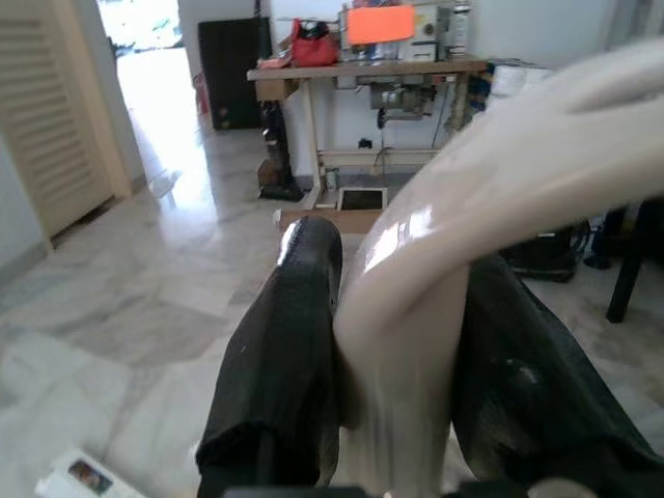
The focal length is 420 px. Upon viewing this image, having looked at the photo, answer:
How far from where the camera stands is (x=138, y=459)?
3.155 ft

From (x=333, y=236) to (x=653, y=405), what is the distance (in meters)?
1.254

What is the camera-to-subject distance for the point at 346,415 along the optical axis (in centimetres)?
6.9

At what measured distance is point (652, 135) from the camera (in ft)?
0.198

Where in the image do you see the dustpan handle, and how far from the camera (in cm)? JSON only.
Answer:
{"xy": [457, 238], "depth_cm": 6.6}

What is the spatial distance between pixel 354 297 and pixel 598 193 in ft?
0.130

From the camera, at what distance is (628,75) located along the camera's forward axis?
0.068 metres

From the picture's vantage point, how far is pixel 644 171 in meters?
0.060

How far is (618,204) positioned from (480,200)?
0.020 m

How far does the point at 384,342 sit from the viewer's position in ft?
0.198

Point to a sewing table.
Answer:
(363, 78)

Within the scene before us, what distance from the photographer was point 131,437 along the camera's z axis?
101.3 centimetres

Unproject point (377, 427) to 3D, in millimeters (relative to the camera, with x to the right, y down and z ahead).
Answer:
(8, 31, 70)

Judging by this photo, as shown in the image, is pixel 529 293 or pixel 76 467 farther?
pixel 76 467

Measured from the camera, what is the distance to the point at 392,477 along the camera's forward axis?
0.251ft

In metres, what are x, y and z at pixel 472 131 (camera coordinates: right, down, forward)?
(0.027, -0.021, 0.079)

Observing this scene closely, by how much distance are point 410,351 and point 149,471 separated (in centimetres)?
108.7

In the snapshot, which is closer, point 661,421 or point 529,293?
point 529,293
